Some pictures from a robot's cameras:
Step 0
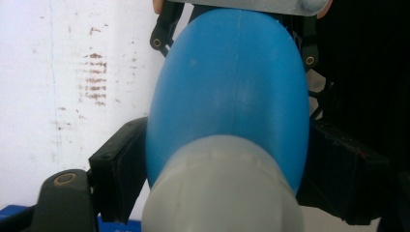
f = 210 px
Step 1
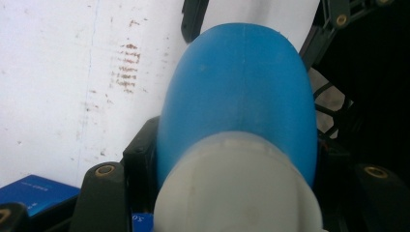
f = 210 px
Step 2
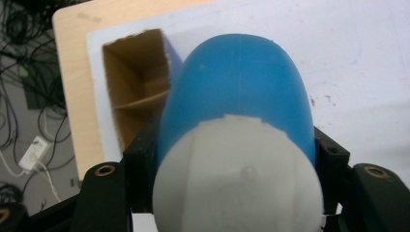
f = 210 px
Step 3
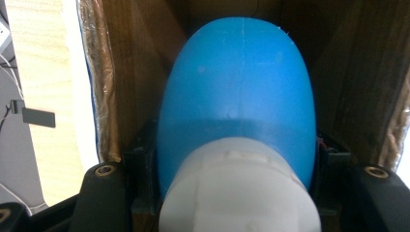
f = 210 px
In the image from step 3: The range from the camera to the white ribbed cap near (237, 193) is 54 millimeters.
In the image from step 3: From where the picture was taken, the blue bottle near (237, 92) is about 74 millimeters away.
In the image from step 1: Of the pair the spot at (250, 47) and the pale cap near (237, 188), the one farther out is the spot at (250, 47).
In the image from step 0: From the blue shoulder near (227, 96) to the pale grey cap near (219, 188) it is 34 millimeters.
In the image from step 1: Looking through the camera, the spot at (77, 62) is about 328 millimeters away.
